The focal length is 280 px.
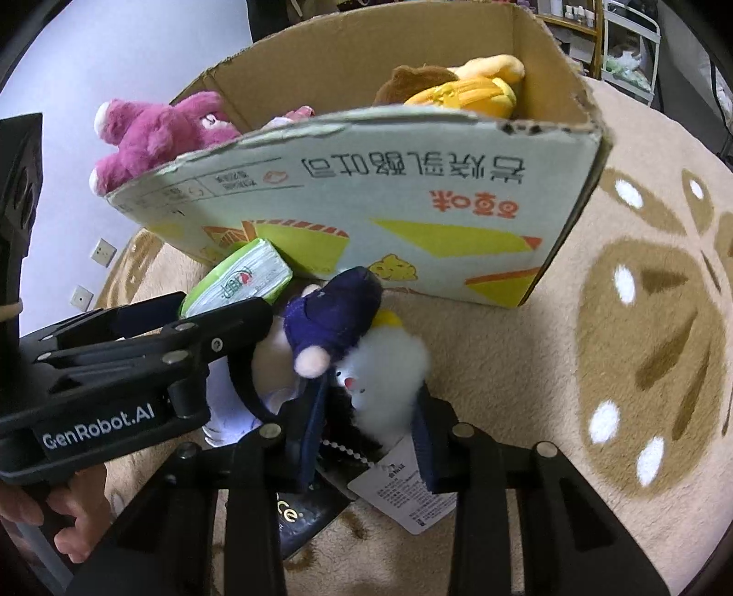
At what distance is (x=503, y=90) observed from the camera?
83 mm

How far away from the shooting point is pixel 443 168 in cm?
6.1

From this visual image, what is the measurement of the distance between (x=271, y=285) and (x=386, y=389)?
0.074m

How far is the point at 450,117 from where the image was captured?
0.152 feet

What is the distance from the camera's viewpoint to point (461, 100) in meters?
0.085

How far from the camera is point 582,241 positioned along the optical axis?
129 mm

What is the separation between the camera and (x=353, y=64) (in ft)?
0.489

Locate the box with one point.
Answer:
(367,183)

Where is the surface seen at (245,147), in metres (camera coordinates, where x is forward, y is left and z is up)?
(0.065, 0.033, 0.041)

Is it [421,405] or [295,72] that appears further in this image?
[295,72]

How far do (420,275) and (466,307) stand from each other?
0.108 ft

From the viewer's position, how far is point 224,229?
126 millimetres

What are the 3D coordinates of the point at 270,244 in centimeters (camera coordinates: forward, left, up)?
(13.1, 4.7, 2.6)

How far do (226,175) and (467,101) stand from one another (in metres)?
0.091

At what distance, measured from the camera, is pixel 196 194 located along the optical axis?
0.095 m

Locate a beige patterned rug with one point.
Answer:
(643, 321)

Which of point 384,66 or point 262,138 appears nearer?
point 262,138

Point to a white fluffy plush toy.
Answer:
(385, 372)
